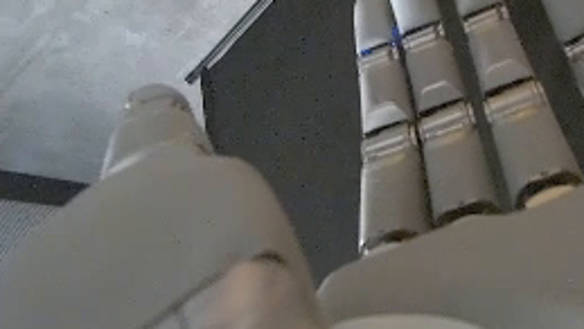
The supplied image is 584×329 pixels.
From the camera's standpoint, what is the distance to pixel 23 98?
1.29 meters

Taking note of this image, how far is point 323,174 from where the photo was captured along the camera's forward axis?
2.601ft

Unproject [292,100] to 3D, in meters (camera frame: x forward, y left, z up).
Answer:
(0.897, -0.005, 0.106)

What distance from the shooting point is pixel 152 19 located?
45.45 inches

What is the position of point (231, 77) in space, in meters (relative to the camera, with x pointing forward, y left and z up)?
(1.058, 0.116, 0.166)

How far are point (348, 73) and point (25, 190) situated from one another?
1.06 metres

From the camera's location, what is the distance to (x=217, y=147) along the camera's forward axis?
40.62 inches

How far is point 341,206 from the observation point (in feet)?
2.46

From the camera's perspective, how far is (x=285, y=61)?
36.91 inches

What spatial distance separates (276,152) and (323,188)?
5.53 inches

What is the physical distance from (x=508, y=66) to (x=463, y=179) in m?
0.03

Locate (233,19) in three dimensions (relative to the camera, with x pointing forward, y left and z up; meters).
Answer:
(1.187, 0.129, 0.313)

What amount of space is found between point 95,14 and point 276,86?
1.457ft

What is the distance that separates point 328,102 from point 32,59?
2.369 feet

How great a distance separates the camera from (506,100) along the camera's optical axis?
0.11 meters

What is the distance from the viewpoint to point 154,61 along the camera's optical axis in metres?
1.27

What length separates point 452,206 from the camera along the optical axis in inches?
4.28
